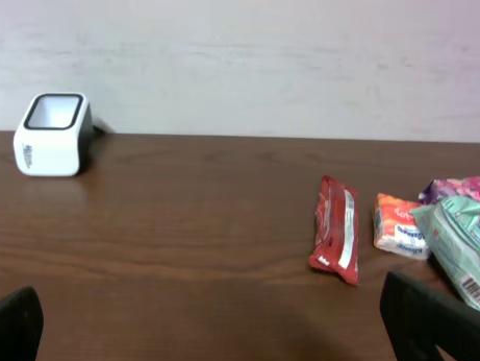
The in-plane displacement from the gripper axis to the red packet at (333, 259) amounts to 4.9 inches to the right and 4.9 inches down.
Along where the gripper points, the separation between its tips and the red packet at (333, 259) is 7.6 inches.
